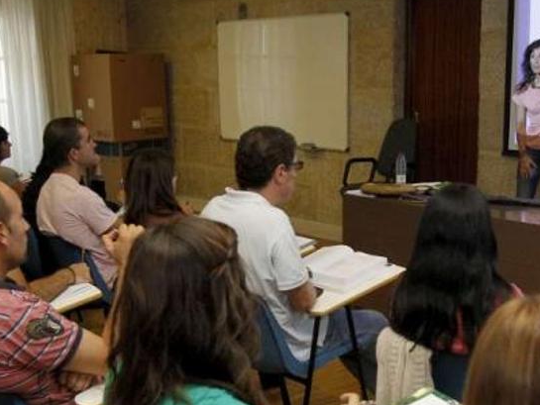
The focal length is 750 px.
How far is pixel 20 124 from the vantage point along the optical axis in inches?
285

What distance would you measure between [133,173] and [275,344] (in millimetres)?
887

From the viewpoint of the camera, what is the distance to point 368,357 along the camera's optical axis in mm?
2621

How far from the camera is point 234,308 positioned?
46.2 inches

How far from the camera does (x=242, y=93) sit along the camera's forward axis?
685 cm

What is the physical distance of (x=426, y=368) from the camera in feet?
6.00

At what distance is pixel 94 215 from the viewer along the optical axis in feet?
10.1

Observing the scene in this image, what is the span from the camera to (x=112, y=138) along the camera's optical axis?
23.5 feet

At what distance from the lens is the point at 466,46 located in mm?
5359

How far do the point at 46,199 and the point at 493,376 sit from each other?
255 centimetres

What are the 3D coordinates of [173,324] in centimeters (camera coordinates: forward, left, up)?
(113, 14, -18)

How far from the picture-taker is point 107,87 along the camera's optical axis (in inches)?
280

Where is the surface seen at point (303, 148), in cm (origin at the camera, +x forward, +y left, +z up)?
(636, -28, 46)

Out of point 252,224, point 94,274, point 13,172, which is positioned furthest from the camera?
point 13,172

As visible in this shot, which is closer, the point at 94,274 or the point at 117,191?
the point at 94,274

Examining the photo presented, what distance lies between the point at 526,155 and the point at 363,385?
2613 mm

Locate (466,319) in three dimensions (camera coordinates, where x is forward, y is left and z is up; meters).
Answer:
(1.80, -0.47, -0.28)

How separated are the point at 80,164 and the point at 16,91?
4218 millimetres

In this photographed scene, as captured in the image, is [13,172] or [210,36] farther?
[210,36]

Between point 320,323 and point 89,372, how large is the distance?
91 centimetres

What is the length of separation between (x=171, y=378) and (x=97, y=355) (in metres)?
0.70

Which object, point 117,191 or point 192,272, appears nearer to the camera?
point 192,272

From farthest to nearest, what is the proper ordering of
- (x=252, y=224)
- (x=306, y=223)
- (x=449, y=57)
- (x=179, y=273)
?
1. (x=306, y=223)
2. (x=449, y=57)
3. (x=252, y=224)
4. (x=179, y=273)
